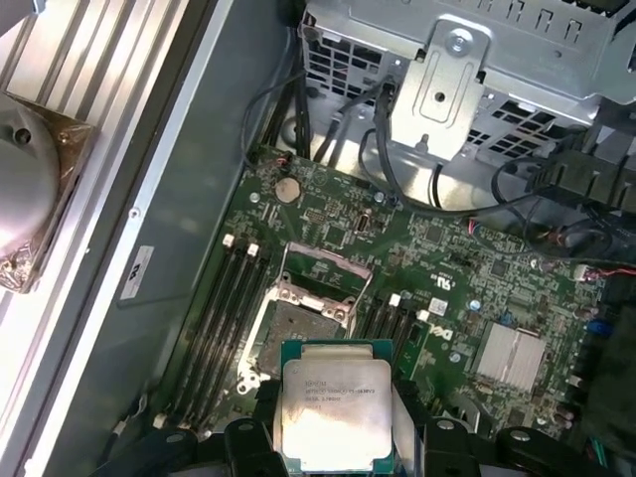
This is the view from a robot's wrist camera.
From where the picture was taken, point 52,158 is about 32.9cm away.
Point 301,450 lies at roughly 14.8cm from the camera.
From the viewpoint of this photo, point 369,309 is 30.9cm away.
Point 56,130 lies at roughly 33.8cm from the camera.
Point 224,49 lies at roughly 19.6cm from the camera.
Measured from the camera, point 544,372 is 30.9cm away.
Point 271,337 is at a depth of 31.1cm.
